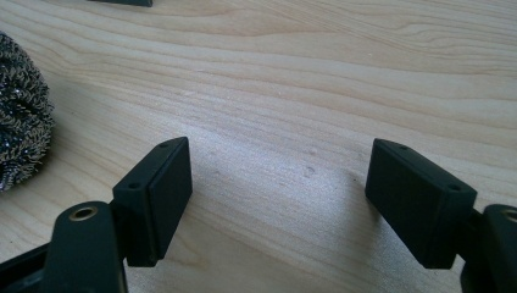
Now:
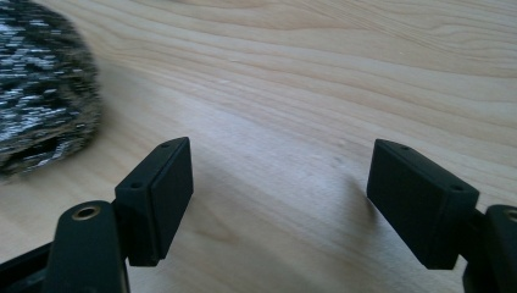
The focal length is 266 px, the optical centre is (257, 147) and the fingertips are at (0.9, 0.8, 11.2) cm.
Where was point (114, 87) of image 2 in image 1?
[71, 105]
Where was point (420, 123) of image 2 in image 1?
[392, 125]
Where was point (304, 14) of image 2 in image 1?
[270, 19]
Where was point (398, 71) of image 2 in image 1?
[367, 73]
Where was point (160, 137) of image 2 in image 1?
[122, 156]
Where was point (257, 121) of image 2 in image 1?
[226, 133]
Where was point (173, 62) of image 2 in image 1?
[135, 76]
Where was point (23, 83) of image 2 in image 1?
out of view
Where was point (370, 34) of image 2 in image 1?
[338, 37]
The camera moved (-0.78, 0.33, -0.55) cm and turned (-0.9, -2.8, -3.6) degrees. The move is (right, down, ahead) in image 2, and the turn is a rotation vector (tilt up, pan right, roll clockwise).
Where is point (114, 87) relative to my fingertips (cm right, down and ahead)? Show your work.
In image 1: (71, 105)
Lens distortion: small
Corrected for the turn = (71, 105) rotated by (0.9, 2.8, 3.6) degrees = (92, 91)
Disparity in x = 92 - 114 = -22 px
Pixels from centre = 92 - 257 = -165 px
Depth = (focal length * move right - pixels from centre * move ahead) / disparity = (266 * (-0.78) - (-165) * (-0.55)) / (-22) = (-207.48 - 90.75) / (-22) = -298.23 / (-22) = 13.6 cm
Right of the camera ≈ -7.5 cm
Down from the camera ≈ -3.1 cm
Offset = (right, down, depth) - fingertips = (-7.5, -3.1, 13.6) - (0.9, 0.8, 11.2) = (-8.4, -3.9, 2.4) cm
Would closing now pinch that exact spot? no
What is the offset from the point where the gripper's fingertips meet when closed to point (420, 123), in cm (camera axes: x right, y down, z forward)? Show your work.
In image 1: (392, 125)
Lens distortion: small
Corrected for the turn = (392, 125) rotated by (0.9, 2.8, 3.6) degrees = (410, 129)
Disparity in x = 410 - 420 = -10 px
Pixels from centre = 410 - 257 = 153 px
Depth = (focal length * move right - pixels from centre * move ahead) / disparity = (266 * (-0.78) - 153 * (-0.55)) / (-10) = (-207.48 - (-84.15)) / (-10) = -123.33 / (-10) = 12.3 cm
Right of the camera = (x - centre x) * depth / focal length = (420 - 257) * 12.3 / 266 = 7.5 cm
Down from the camera = (y - centre y) * depth / focal length = (123 - 147) * 12.3 / 266 = -1.1 cm
Offset = (right, down, depth) - fingertips = (7.5, -1.1, 12.3) - (0.9, 0.8, 11.2) = (6.6, -1.9, 1.1) cm
Would closing now pinch that exact spot? no
